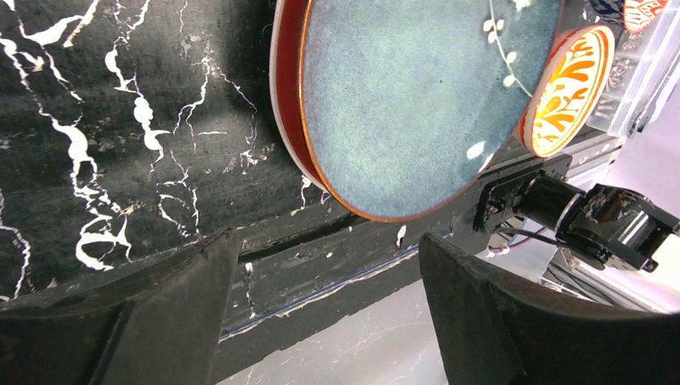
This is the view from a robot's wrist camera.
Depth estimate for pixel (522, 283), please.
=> 0.091 m
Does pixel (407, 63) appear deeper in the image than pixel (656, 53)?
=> no
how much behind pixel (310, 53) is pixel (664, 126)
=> 0.423 m
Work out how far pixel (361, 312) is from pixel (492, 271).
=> 0.313 m
